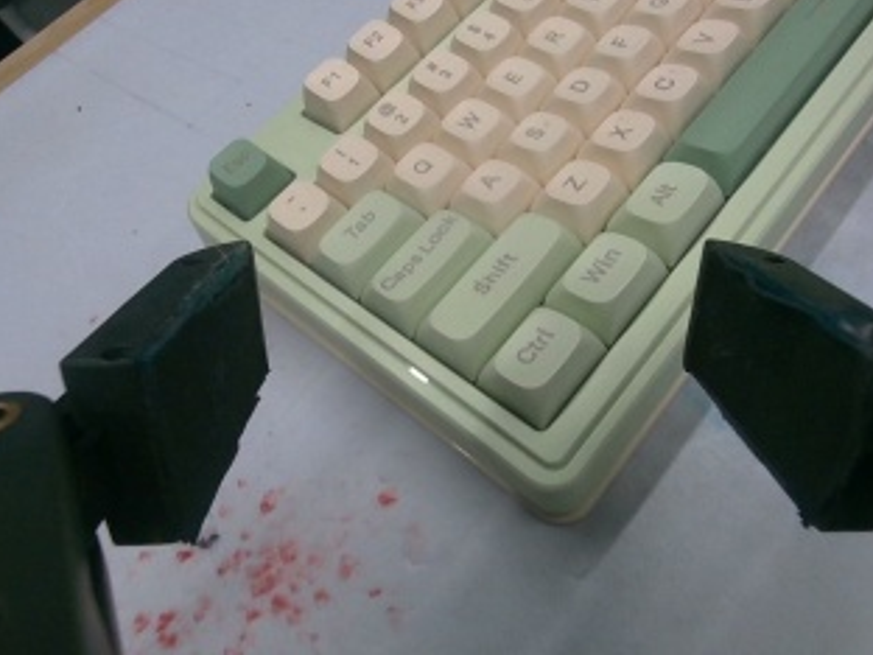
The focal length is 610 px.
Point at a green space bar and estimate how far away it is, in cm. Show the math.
Pixel: (723, 144)
Edge pixels: (756, 50), (811, 94)
Span in the image = √((811 − 756)² + (94 − 50)²) = 70 px
Actual span ≈ 1.7 cm
Distance from the camera = focal length × actual span / span in the image = 610 × 1.7 / 70 = 14.8 cm
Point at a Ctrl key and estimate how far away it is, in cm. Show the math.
Pixel: (533, 376)
Edge pixels: (507, 408), (575, 322)
Span in the image = √((575 − 507)² + (408 − 322)²) = 110 px
Actual span ≈ 2.2 cm
Distance from the camera = focal length × actual span / span in the image = 610 × 2.2 / 110 = 12.2 cm
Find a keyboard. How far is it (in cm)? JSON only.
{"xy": [541, 130], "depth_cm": 15.4}
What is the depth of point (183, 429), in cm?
7.8
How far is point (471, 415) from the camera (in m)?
0.128
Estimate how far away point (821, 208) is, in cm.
15.5
